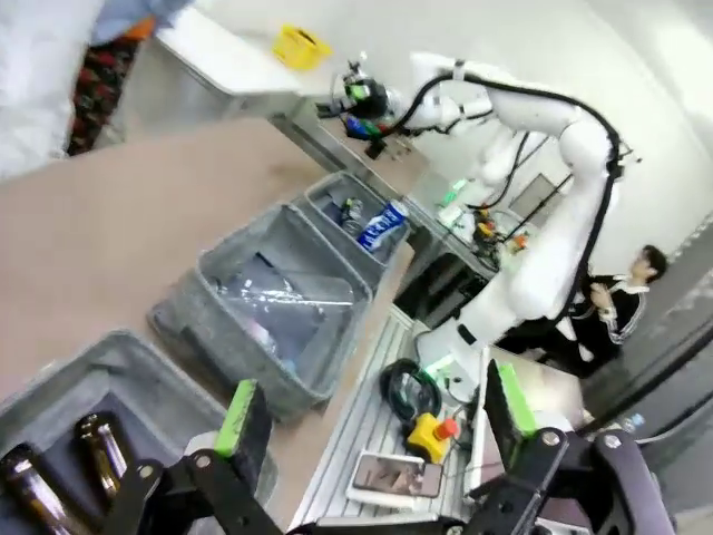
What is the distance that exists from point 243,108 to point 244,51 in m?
0.285

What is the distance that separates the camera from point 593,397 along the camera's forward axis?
2.855 m

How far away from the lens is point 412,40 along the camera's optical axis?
2913 mm

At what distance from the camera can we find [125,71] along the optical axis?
0.996m

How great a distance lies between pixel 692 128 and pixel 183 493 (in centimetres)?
395.6

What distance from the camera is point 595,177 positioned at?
681mm

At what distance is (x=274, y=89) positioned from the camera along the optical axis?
1.386 m

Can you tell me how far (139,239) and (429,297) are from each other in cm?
185.9

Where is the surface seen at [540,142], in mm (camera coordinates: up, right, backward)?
(1051, 1470, -2881)

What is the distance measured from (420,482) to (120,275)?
0.563 m

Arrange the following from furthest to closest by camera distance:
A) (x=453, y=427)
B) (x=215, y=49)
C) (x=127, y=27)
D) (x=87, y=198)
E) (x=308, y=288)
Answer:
1. (x=215, y=49)
2. (x=127, y=27)
3. (x=453, y=427)
4. (x=308, y=288)
5. (x=87, y=198)

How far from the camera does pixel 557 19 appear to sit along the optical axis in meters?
2.463

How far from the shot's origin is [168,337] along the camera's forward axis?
1.451 ft

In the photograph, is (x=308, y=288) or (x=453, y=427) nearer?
(x=308, y=288)

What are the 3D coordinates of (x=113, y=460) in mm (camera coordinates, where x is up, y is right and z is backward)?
(-160, -209, -275)

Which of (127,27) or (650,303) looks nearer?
(127,27)

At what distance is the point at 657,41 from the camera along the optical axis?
185.4cm
